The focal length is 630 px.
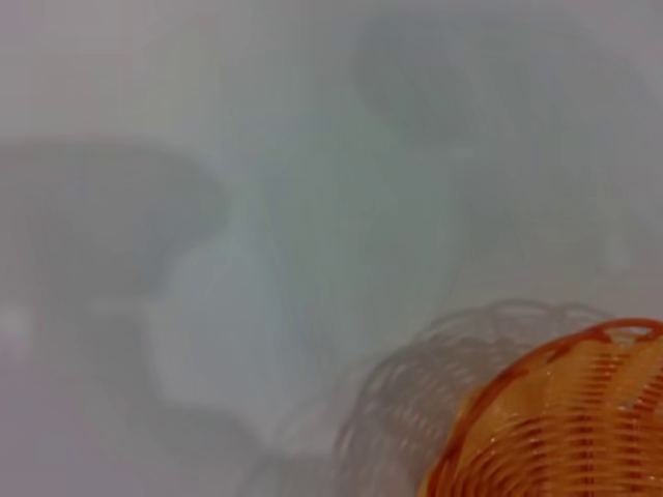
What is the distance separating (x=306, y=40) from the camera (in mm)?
239

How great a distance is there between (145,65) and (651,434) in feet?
0.72

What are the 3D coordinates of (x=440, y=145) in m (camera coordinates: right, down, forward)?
(0.046, -0.042, 0.251)

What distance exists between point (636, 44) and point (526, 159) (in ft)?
0.30

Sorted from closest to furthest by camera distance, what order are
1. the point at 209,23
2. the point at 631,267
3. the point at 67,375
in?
the point at 67,375 < the point at 209,23 < the point at 631,267

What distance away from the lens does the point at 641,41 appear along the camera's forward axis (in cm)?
29.9

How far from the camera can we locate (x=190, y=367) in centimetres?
20.2

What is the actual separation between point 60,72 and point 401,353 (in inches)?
5.87

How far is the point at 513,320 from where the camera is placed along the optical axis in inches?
9.68

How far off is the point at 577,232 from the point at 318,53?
0.424ft

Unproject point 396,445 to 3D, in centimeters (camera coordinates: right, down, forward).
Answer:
(2.5, 6.8, 22.0)

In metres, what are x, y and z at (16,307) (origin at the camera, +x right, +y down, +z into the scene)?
(-0.091, 0.017, 0.189)

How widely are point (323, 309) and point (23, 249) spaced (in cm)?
9.7

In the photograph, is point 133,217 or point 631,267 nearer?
point 133,217

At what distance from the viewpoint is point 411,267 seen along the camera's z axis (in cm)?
23.6

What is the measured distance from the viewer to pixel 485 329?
241 millimetres

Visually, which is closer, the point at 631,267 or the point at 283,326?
the point at 283,326

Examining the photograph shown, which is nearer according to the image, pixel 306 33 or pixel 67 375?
pixel 67 375

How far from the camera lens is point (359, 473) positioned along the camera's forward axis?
0.701 ft

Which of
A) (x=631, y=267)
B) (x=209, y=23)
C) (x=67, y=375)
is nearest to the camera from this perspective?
(x=67, y=375)

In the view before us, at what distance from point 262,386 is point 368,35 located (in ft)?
0.46

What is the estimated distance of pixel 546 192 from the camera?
263 mm

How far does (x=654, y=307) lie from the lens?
0.27m
